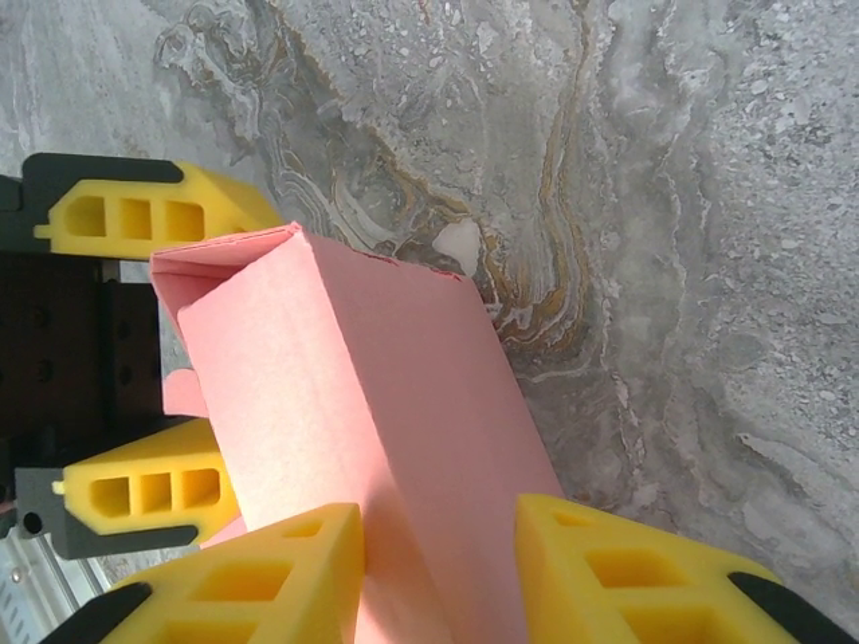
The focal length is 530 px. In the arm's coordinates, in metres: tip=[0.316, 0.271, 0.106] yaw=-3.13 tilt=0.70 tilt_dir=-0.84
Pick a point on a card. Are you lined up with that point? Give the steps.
Card: pixel (363, 374)
Spot straight below the gripper: (441, 518)
Error right in the picture ≈ -0.014 m
Error up in the picture ≈ 0.026 m
Picture right, in the arm's axes = (cos(yaw), sin(yaw)) = (cos(-3.13), sin(-3.13)) = (-1.000, -0.012)
Picture up, in the arm's axes = (-sin(yaw), cos(yaw)) = (0.012, -1.000)
Move = error right · picture right + error up · picture up = -0.014 · (-1.000, -0.012) + 0.026 · (0.012, -1.000) = (0.014, -0.026) m
Goal = tip + move = (0.316, 0.271) + (0.014, -0.026) = (0.330, 0.245) m
Length of the move = √(0.014² + (-0.026)²) = 0.030 m
Lined up (within 0.02 m)? 0.030 ≥ 0.02, so no
